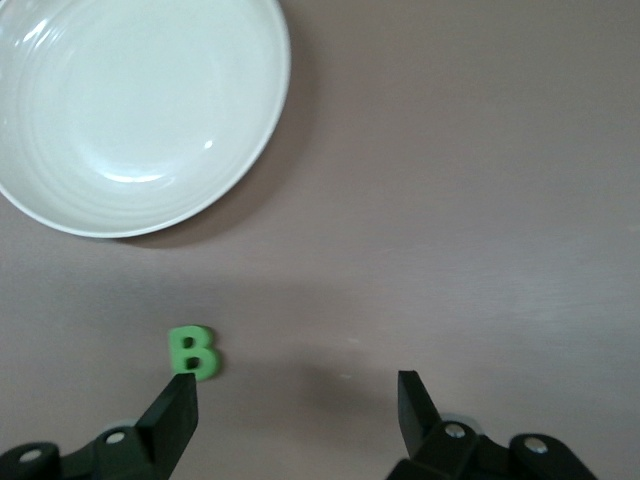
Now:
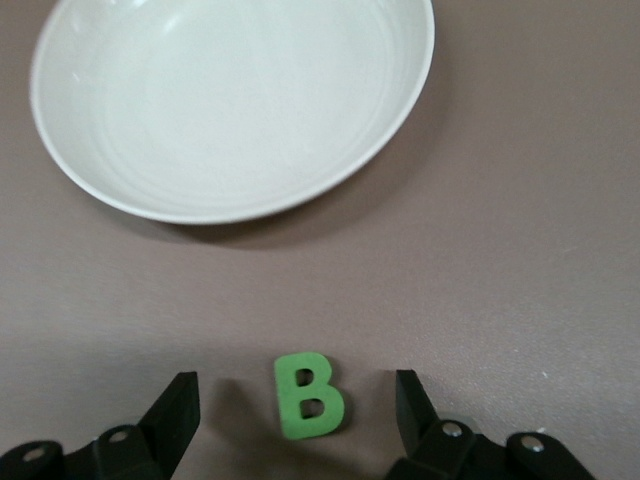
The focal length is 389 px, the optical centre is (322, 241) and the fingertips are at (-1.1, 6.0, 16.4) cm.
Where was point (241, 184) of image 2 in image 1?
[147, 196]
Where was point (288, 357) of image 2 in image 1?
[177, 329]
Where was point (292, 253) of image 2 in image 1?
[190, 251]
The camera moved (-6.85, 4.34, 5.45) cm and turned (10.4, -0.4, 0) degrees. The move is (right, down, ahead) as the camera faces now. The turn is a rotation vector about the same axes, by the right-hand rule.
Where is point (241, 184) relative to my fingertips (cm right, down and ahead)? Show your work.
In image 1: (147, 196)
Lens distortion: small
Without the rotation = (147, 196) rotated by (-10.4, 0.4, 0) degrees = (151, 267)
Disparity in x = 151 - 241 = -90 px
Pixels from centre = 151 - 322 = -171 px
Depth = (focal length * move right - pixels from centre * move ahead) / disparity = (389 * (-6.85) - (-171) * 5.45) / (-90) = (-2664.65 - (-931.95)) / (-90) = -1732.7 / (-90) = 19.3 cm
Right of the camera = (x - centre x) * depth / focal length = (241 - 322) * 19.3 / 389 = -4.0 cm
Down from the camera = (y - centre y) * depth / focal length = (184 - 241) * 19.3 / 389 = -2.8 cm
Offset = (right, down, depth) - fingertips = (-4.0, -2.8, 19.3) - (-1.1, 6.0, 16.4) = (-2.9, -8.8, 2.9) cm
Between the fingers? no
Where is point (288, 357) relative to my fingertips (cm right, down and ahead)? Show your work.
In image 1: (177, 329)
Lens distortion: small
Without the rotation = (177, 329) rotated by (-10.4, 0.4, 0) degrees = (171, 407)
Disparity in x = 171 - 288 = -117 px
Pixels from centre = 171 - 322 = -151 px
Depth = (focal length * move right - pixels from centre * move ahead) / disparity = (389 * (-6.85) - (-151) * 5.45) / (-117) = (-2664.65 - (-822.95)) / (-117) = -1841.7 / (-117) = 15.7 cm
Right of the camera = (x - centre x) * depth / focal length = (288 - 322) * 15.7 / 389 = -1.4 cm
Down from the camera = (y - centre y) * depth / focal length = (357 - 241) * 15.7 / 389 = 4.7 cm
Offset = (right, down, depth) - fingertips = (-1.4, 4.7, 15.7) - (-1.1, 6.0, 16.4) = (-0.3, -1.3, -0.7) cm
Between the fingers? maybe
